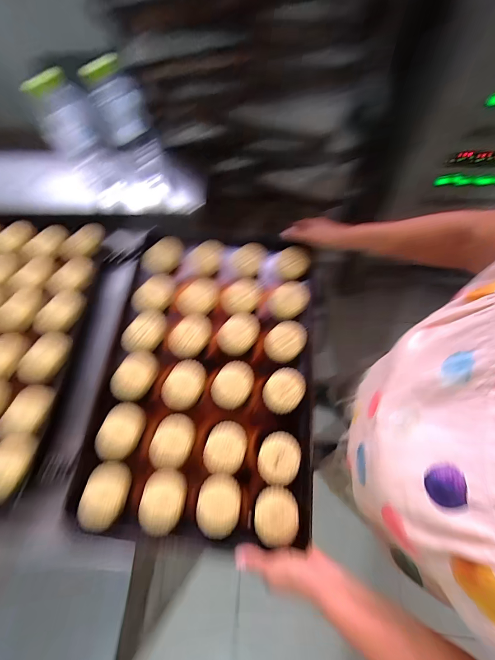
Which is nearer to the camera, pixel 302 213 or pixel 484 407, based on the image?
pixel 484 407

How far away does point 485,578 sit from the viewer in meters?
0.19

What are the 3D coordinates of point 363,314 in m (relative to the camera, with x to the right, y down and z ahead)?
(0.611, -0.082, 1.520)

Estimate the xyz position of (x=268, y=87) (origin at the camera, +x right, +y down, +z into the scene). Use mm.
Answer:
(49, -574, 681)

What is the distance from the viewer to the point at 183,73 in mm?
634

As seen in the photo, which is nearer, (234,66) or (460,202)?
(234,66)

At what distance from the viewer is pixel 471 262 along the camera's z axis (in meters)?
0.44

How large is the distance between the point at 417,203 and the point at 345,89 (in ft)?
1.35

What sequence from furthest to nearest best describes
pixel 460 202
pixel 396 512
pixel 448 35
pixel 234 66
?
pixel 460 202, pixel 448 35, pixel 234 66, pixel 396 512

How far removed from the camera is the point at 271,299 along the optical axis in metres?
0.60

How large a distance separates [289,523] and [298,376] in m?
0.23

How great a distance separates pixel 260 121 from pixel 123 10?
36.0 centimetres

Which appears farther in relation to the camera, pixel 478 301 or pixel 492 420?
pixel 478 301

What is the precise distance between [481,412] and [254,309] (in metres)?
0.42

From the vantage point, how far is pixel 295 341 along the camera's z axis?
551 mm

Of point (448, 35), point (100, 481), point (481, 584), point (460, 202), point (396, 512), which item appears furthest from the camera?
point (460, 202)

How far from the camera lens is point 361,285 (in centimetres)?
154.1

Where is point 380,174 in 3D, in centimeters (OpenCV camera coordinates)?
(42.6, -49.7, 92.0)

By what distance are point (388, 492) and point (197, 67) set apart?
2.765ft

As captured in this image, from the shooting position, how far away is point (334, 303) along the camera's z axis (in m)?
1.56

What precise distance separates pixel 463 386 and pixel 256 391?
1.151 ft

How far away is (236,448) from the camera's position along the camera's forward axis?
0.49 meters

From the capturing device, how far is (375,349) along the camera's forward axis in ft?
4.95
